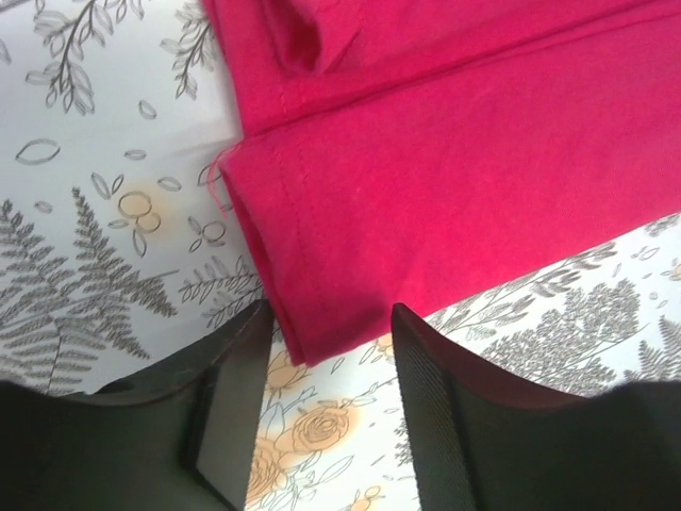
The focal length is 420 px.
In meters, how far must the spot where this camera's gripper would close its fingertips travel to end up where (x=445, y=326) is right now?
0.064

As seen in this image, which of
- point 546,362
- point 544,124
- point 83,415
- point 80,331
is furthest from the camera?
point 546,362

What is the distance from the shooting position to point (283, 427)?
0.178m

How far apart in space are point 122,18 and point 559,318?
0.217m

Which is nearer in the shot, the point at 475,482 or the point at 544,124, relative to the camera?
the point at 475,482

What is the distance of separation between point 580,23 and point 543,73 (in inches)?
0.81

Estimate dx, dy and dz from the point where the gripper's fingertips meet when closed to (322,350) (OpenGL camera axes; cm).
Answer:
(-0.2, -1.7, -1.0)

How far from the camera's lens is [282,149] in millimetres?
123

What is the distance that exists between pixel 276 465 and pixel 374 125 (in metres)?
0.151

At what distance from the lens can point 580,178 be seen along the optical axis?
6.78 inches

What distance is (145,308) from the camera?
5.40 inches

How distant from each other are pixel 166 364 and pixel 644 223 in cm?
21.6

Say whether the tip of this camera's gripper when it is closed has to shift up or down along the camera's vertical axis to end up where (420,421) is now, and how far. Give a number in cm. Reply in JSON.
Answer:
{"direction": "down", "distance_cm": 1.9}

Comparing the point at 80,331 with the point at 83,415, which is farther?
the point at 80,331

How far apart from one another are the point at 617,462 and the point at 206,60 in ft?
0.399

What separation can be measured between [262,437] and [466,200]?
0.128 meters

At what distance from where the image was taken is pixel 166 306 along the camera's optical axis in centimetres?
13.9

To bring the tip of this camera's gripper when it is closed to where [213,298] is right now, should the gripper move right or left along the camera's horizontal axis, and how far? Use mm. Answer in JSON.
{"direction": "left", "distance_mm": 40}

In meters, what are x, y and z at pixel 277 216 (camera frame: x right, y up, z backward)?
(-0.017, 0.013, -0.132)

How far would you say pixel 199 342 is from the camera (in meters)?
0.102

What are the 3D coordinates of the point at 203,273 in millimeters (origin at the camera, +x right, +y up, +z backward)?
(-43, -5, -139)

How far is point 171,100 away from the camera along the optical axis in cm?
11.5

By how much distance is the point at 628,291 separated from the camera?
0.715 feet

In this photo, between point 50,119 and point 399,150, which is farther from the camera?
point 399,150

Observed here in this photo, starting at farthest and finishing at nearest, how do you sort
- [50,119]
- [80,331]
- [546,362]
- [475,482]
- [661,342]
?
[661,342] → [546,362] → [80,331] → [50,119] → [475,482]

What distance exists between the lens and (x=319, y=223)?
0.138 m

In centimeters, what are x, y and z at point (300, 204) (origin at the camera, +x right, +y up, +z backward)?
(-1.0, 1.7, -13.3)
